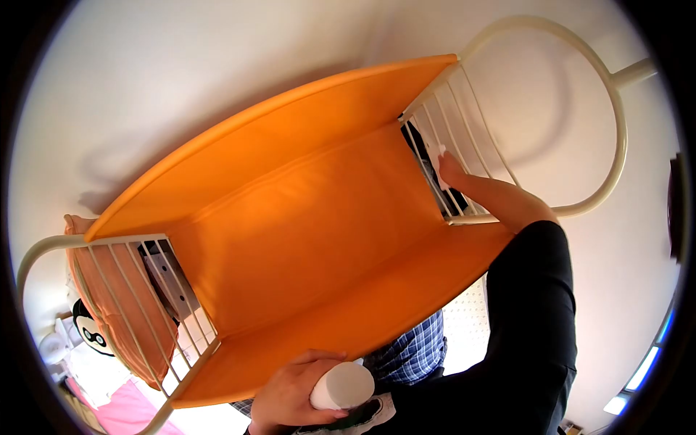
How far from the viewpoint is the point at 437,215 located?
59.0 centimetres

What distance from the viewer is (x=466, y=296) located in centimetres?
57.5

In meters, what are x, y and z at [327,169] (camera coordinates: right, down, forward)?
(-0.049, -0.100, 0.546)

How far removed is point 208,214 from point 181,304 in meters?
0.32

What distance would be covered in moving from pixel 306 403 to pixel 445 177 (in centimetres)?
50.9

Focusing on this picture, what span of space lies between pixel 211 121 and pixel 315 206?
31.3 centimetres

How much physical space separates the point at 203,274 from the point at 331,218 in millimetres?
391

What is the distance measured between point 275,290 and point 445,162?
0.53 m

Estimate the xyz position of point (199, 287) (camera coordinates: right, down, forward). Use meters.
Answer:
(-0.410, 0.216, 0.489)

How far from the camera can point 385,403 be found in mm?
198

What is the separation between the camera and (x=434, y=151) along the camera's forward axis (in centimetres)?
53.1

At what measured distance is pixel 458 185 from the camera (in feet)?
1.45

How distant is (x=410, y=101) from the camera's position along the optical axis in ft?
1.61

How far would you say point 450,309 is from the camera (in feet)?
1.81

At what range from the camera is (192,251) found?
1.633ft

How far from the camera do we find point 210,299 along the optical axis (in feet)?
1.59

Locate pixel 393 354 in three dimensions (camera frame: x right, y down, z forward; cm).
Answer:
(8.6, 27.1, 34.4)
